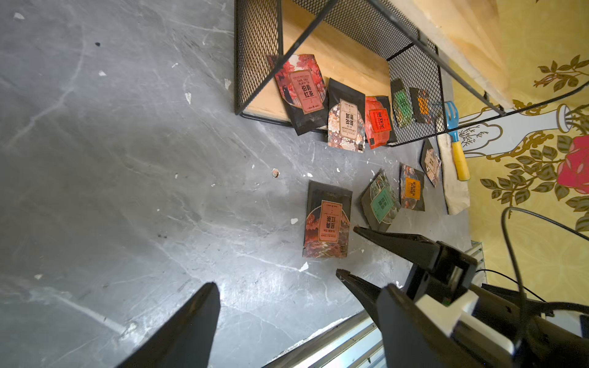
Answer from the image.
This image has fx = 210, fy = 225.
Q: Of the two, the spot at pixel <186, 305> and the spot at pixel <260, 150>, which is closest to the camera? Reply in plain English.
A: That's the spot at pixel <186, 305>.
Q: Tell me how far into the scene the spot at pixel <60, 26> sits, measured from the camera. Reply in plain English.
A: Somewhere near 14.9 cm.
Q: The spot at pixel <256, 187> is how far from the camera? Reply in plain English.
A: About 22.5 cm.
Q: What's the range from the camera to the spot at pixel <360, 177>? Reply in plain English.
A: Somewhere near 33.0 cm.
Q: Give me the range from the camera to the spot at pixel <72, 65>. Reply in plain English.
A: I'd estimate 15.1 cm.
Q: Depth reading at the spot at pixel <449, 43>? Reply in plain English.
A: About 13.3 cm.
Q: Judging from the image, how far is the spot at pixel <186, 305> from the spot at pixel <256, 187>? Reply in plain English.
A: The distance is about 15.0 cm.
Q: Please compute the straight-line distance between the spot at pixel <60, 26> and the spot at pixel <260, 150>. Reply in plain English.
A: I'd say 17.2 cm.
